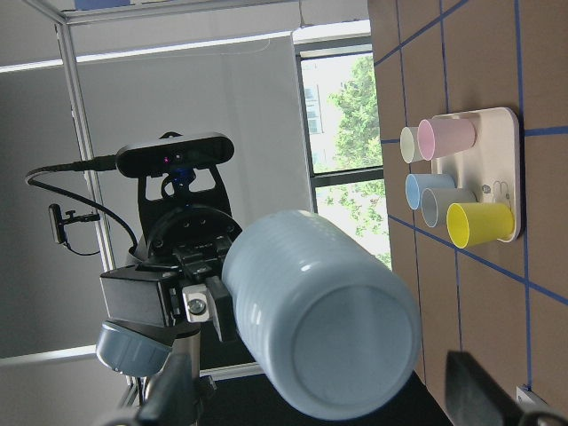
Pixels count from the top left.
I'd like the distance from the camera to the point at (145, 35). Approximately 142.7 cm.
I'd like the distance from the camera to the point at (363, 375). Approximately 15.6 cm.
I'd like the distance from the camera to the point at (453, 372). Approximately 13.7 cm.
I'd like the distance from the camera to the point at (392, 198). Approximately 129.8 cm.
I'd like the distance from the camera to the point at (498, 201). Approximately 70.4 cm.
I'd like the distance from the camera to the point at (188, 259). Approximately 24.3 cm.
